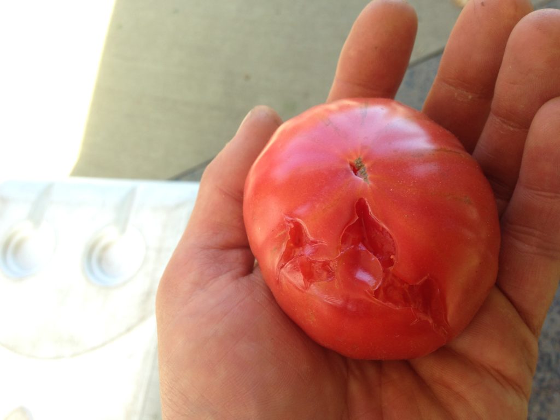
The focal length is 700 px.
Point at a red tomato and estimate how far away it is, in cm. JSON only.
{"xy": [373, 229], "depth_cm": 19.1}
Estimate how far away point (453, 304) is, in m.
0.197
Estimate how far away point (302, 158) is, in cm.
20.0
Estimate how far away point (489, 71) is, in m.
0.253
